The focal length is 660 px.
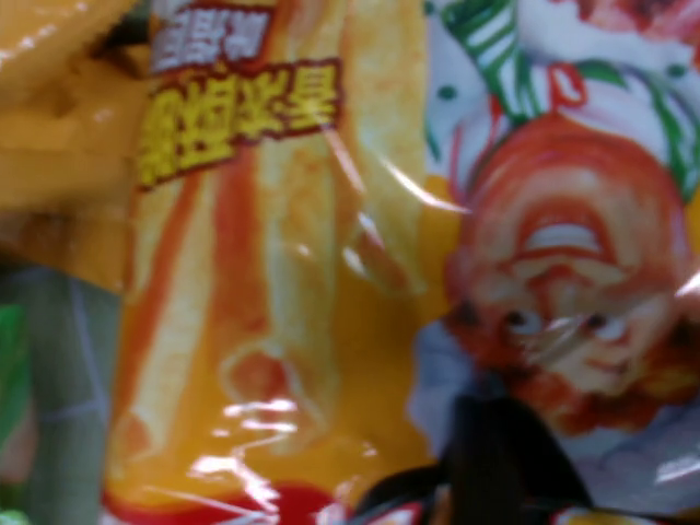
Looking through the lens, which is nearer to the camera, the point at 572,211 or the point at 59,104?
the point at 572,211

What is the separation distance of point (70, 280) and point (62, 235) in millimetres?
16

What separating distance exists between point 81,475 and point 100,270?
0.166 feet

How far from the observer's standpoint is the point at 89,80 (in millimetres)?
142

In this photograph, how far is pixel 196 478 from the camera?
0.377ft

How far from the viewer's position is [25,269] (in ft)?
0.53

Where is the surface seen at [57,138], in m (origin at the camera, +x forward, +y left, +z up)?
(0.140, 0.061, 0.029)

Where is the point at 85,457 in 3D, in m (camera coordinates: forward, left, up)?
(0.160, 0.063, -0.043)

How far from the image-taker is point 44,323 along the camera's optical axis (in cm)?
16.1

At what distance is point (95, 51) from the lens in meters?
0.14

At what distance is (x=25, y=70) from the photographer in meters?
0.14

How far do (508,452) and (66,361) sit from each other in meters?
0.11

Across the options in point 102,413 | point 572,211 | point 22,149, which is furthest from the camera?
point 102,413

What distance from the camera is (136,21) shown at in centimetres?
15.1

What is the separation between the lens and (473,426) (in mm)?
104

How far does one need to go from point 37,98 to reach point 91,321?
52 millimetres

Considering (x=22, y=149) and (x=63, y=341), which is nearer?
(x=22, y=149)
